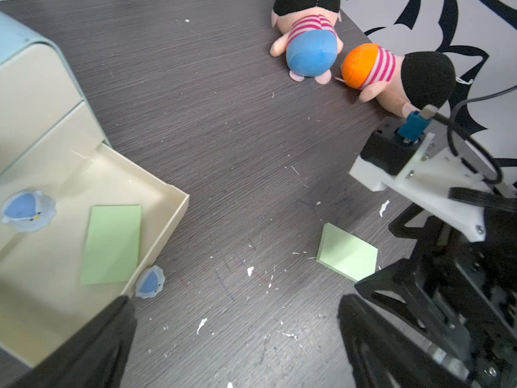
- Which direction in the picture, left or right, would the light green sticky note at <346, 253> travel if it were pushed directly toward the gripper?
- Left
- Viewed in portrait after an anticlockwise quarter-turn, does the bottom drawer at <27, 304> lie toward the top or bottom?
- Bottom
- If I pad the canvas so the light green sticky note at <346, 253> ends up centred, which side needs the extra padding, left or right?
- Right
